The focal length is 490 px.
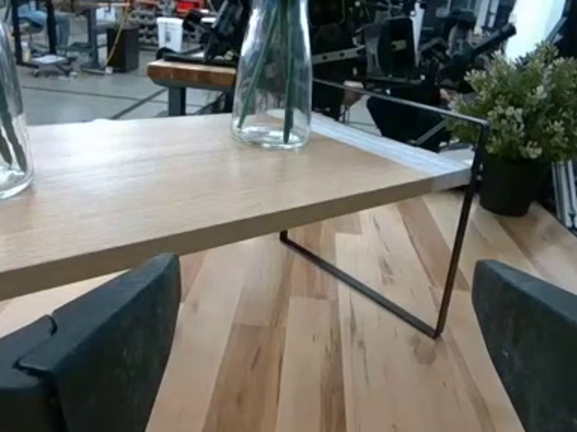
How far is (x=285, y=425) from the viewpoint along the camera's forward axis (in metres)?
0.311

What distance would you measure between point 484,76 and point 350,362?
18.78 inches

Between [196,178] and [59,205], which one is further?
[196,178]

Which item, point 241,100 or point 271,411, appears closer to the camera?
point 271,411

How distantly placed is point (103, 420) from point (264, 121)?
0.289m

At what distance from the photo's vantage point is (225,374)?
1.141 feet

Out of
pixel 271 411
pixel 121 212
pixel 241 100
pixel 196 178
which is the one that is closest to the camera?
pixel 121 212

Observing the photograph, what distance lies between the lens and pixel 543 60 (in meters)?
0.626

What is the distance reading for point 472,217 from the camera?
2.218ft

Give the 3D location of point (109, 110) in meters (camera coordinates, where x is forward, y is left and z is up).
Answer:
(3.714, 1.377, 0.811)

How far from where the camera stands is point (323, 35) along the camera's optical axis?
55.9 centimetres

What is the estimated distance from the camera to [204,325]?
1.295 ft

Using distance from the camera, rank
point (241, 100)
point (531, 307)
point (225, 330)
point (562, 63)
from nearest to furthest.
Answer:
point (531, 307), point (241, 100), point (225, 330), point (562, 63)

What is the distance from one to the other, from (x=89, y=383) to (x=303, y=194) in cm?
20.3

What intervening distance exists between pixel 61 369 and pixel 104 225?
0.158 metres

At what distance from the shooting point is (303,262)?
507 mm

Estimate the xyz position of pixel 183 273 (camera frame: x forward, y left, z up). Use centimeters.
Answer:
(46.3, 10.0, -5.4)

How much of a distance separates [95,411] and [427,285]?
0.456 metres

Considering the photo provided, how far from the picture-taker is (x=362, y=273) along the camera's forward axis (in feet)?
1.651

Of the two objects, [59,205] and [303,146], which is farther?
[303,146]

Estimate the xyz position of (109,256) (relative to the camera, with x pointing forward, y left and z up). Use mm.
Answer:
(195, 72, -16)

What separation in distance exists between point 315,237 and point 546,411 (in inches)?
18.60

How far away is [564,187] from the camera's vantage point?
712mm
